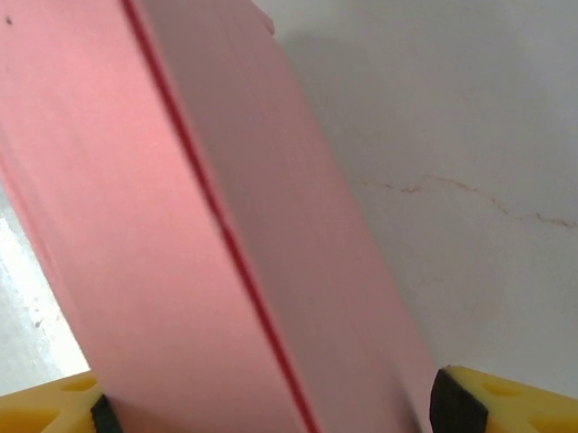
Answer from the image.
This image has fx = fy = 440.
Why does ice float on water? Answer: Ice is less dense than liquid water.
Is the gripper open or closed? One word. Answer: Open
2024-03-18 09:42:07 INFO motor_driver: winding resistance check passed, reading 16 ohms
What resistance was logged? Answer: 16 ohms
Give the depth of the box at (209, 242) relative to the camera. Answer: Maybe 6.0 centimeters.
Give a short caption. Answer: Pink box-like object up close
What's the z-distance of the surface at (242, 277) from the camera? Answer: Estimated at 6.0 centimeters.
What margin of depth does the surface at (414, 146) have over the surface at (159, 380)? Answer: The surface at (414, 146) sits 10.4 centimeters further back.
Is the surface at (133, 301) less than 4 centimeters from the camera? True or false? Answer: false
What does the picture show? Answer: A close-up of a pink, box-like object with a dark red line along its edge, on a pale surface with a thin reddish vein or crack, with yellow and black gripper fingers at the bottom corners.
